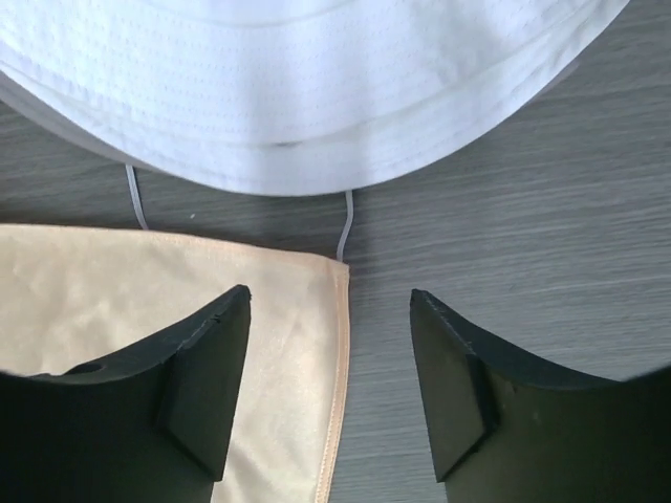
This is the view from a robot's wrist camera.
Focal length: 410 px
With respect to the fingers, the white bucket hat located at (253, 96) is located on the left.
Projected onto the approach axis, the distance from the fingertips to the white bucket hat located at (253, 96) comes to 94 millimetres.
